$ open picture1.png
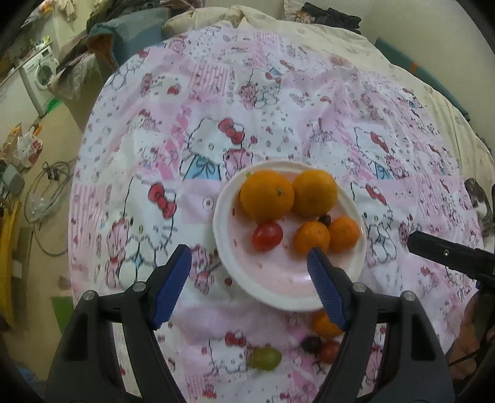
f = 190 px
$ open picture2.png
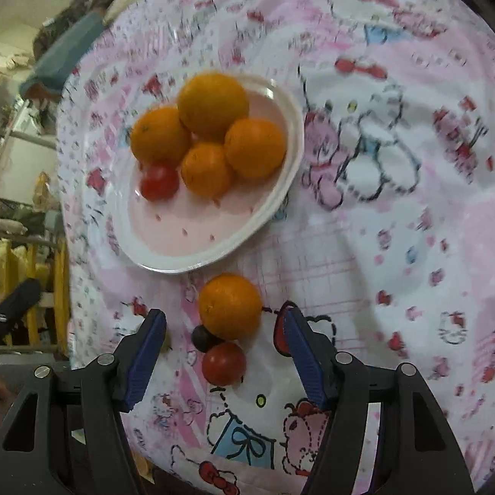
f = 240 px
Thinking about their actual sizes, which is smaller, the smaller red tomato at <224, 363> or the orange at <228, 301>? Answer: smaller red tomato
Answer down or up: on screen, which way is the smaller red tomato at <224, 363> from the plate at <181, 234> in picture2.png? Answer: down
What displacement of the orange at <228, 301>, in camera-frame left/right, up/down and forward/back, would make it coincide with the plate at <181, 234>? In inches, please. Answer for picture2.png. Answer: 1.5 to the left; 1.8 up; 2.3 forward
